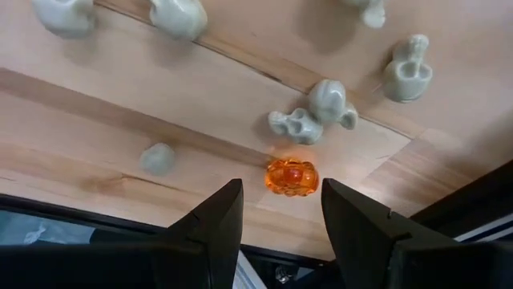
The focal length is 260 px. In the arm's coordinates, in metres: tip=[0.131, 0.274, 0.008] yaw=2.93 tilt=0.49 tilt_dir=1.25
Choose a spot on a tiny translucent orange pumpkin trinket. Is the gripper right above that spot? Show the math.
Tiny translucent orange pumpkin trinket: at (292, 177)
Spot straight below the gripper: (286, 186)
Gap right in the picture ~ 0.002 m
Gap up in the picture ~ 0.004 m
Picture right, in the arm's axes = (cos(yaw), sin(yaw)) = (cos(2.93), sin(2.93)) = (-0.978, 0.210)
Picture up, in the arm's axes = (-sin(yaw), cos(yaw)) = (-0.210, -0.978)
Move = gap right * picture right + gap up * picture up = 0.002 * (-0.978, 0.210) + 0.004 * (-0.210, -0.978) = (-0.003, -0.003) m
New position = tip + move = (0.131, 0.274) + (-0.003, -0.003) = (0.128, 0.271) m
Length of the move = sqrt((-0.003)**2 + (-0.003)**2) = 0.004 m
Lined up (within 0.02 m)? 0.004 < 0.02, so yes
